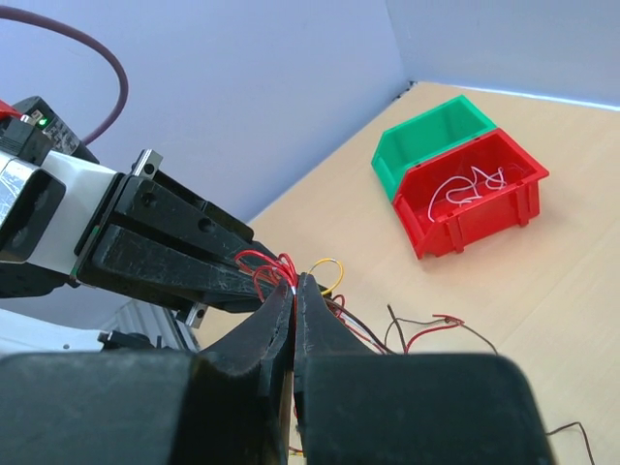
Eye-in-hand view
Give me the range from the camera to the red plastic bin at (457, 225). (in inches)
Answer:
18.9 in
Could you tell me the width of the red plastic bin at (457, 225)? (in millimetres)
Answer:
130 mm
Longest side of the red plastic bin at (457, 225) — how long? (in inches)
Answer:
7.3 in
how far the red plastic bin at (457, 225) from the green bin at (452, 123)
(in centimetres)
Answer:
24.4 cm
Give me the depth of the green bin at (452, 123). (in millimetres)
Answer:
640 mm
